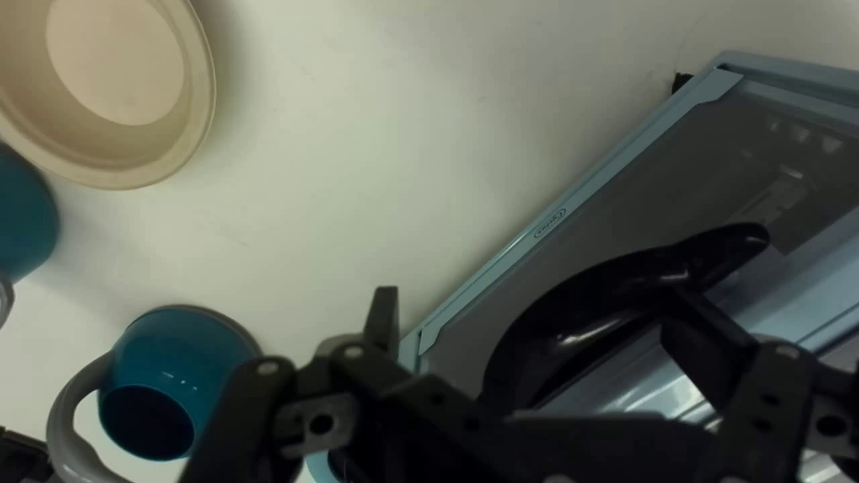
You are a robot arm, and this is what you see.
1. In this gripper camera view, is the curved black handle narrow enough to fit between fingers that open to 1 cm?
Nope.
2. Does the curved black handle need to be pushed right or left to be horizontally centred in the photo?
Left.
3. the move from the oval logo at 556,217 to the beige bowl at 109,72 in camera left/right, up/down, forward/back?
29.3 cm to the left; 9.7 cm up; 1.9 cm forward.
4. Does sliding the beige bowl at 109,72 across to the curved black handle bring it closer to the camera or take it farther from the camera?
Closer.
5. Vertically in the image, from the beige bowl at 109,72 to the curved black handle: up or down?
Down.
